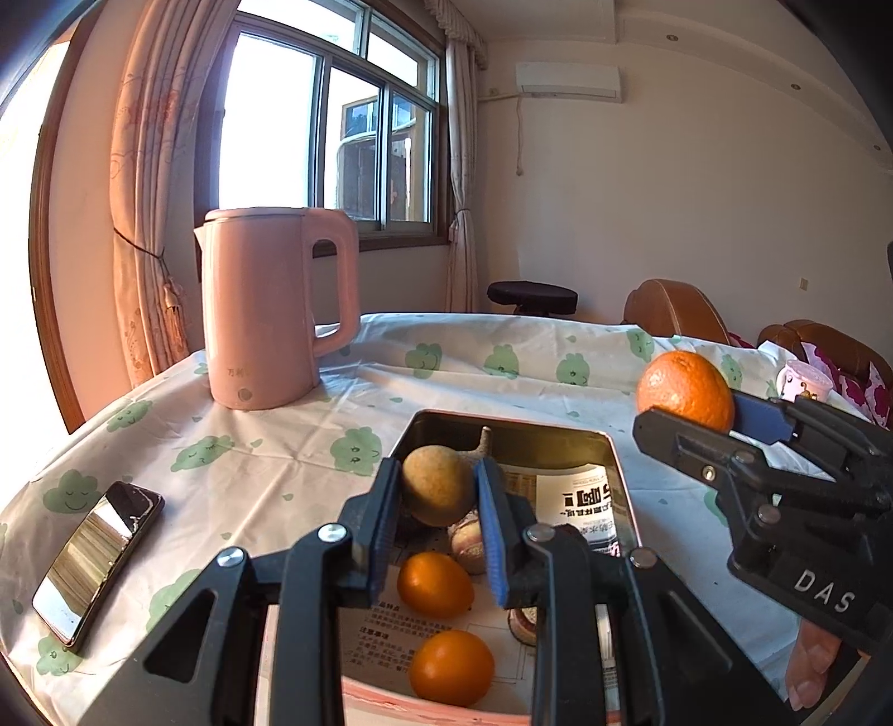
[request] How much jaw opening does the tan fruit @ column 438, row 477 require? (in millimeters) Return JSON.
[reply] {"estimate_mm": 23}
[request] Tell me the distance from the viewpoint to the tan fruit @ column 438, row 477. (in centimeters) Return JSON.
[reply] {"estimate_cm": 10.4}
